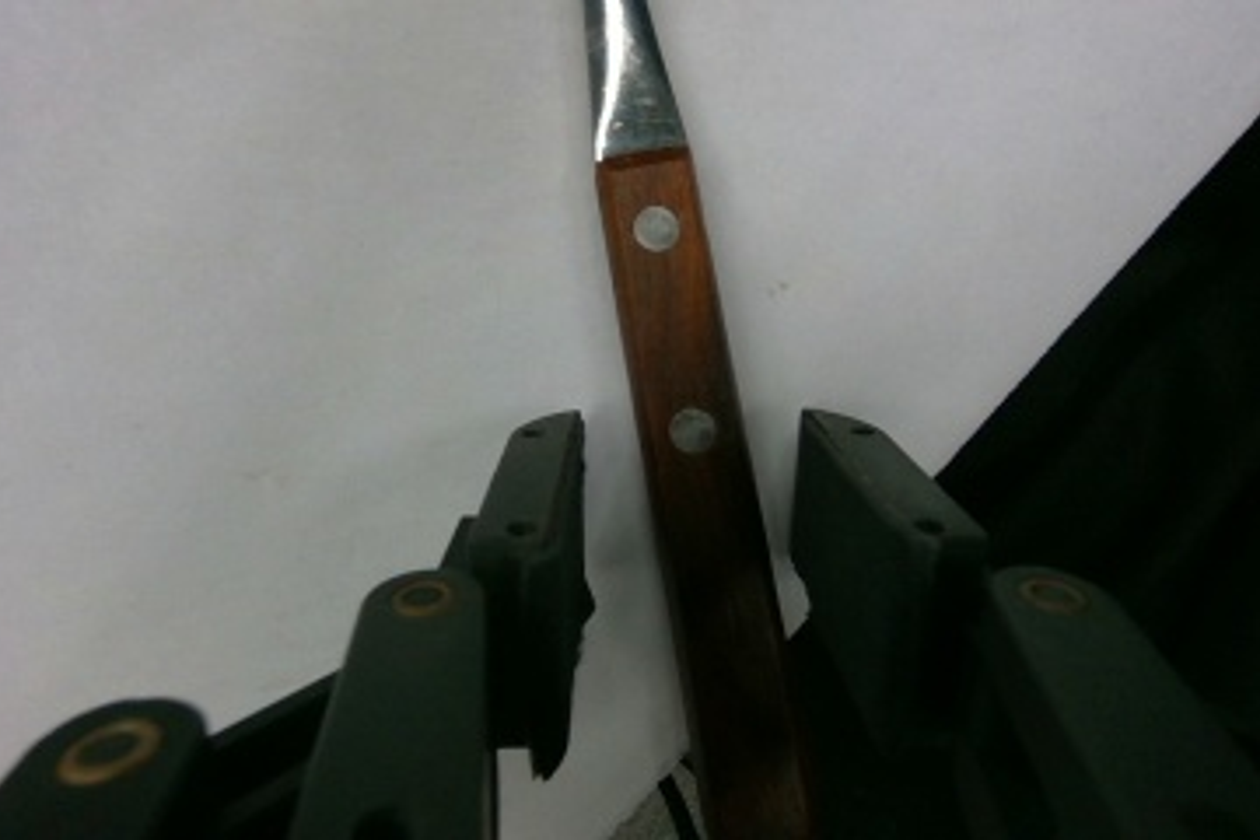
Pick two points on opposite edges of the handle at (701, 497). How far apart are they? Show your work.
Real size: about 1.2 cm
Endpoints: (653, 506), (753, 488)
Size in the image = sqrt((753 - 653)^2 + (506 - 488)^2) = 102 px
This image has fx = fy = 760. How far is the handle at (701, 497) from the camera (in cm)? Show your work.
Depth = focal length * real size / size in the image = 760 * 1.2 / 102 = 8.9 cm
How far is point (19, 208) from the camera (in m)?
0.110
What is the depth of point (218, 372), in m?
0.111
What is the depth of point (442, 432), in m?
0.111
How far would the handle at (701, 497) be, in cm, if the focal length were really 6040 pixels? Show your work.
Depth = focal length * real size / size in the image = 6040 * 1.2 / 102 = 71.1 cm
